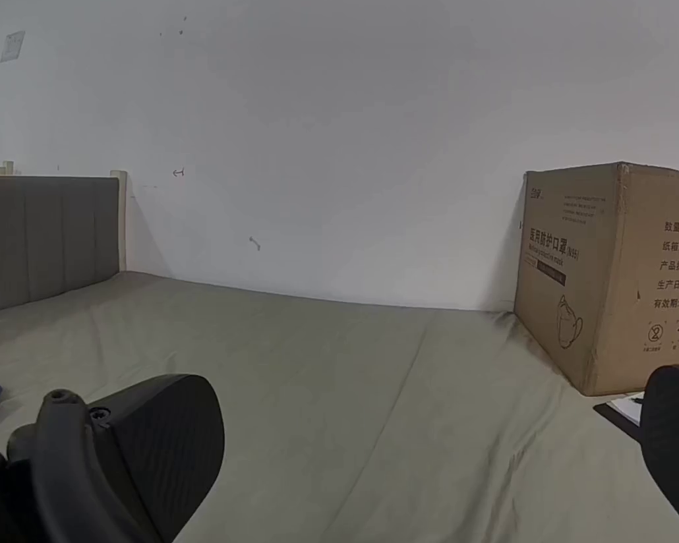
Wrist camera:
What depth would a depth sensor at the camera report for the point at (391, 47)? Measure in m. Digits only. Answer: 1.103
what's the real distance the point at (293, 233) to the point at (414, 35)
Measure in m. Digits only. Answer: 0.806
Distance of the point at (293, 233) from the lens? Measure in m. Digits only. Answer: 1.295
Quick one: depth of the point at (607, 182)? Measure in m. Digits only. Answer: 0.595
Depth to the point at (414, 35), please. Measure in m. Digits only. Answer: 1.080
